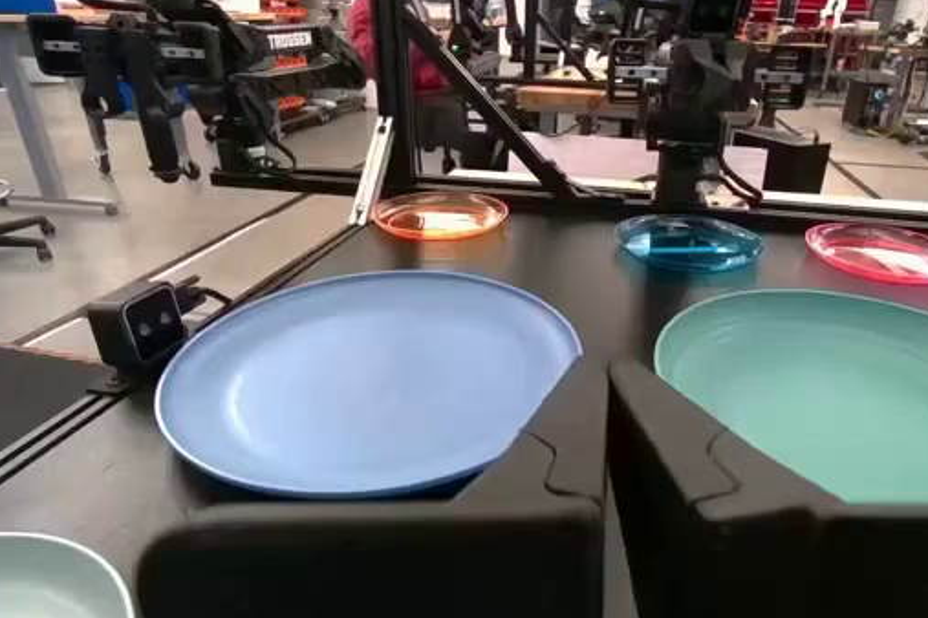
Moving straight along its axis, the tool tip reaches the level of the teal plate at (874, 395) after 25 cm.
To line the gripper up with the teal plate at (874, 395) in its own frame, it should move 21 cm right and 15 cm down.
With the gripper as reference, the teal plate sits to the right.
